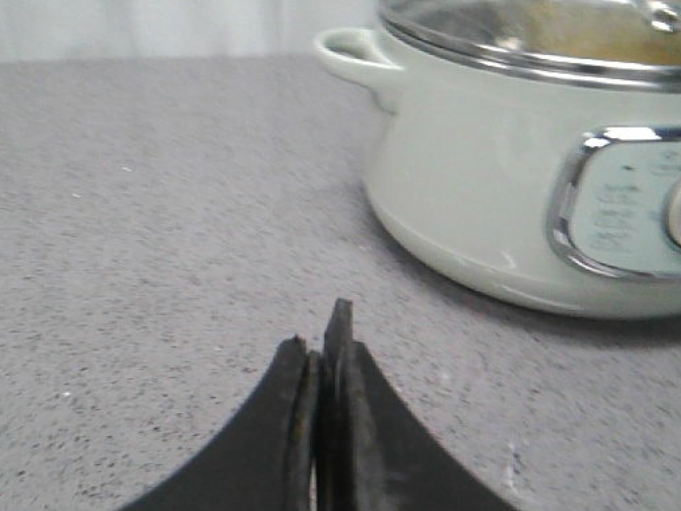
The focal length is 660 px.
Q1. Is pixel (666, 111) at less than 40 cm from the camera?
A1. Yes

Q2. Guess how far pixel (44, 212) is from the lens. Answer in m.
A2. Estimated at 0.441 m.

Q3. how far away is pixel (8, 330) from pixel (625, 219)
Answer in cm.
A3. ~30.3 cm

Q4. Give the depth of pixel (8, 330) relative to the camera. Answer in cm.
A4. It's about 33.8 cm away.

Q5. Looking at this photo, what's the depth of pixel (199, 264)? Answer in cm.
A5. About 39.2 cm.

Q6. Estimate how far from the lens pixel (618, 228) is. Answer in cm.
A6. 29.1 cm from the camera.

